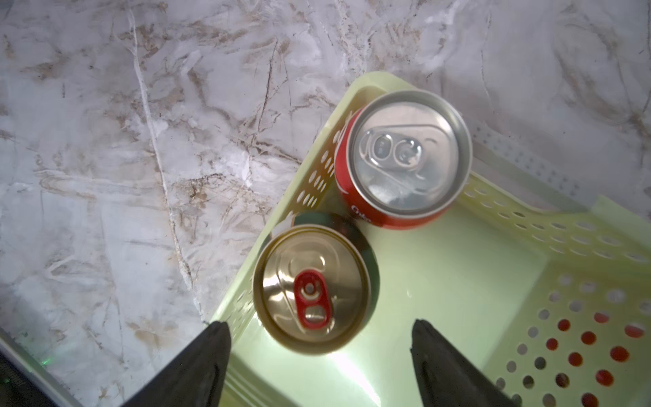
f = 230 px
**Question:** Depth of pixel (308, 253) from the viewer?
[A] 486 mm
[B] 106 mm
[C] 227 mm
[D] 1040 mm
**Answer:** B

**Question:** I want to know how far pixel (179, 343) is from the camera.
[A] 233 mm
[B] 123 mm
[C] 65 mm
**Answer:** A

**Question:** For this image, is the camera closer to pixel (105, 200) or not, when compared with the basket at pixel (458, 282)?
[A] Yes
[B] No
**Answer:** B

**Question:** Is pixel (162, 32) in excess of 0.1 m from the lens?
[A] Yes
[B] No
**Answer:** A

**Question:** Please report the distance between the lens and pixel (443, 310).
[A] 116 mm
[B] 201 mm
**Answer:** B

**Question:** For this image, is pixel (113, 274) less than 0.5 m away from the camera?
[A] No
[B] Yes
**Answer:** B

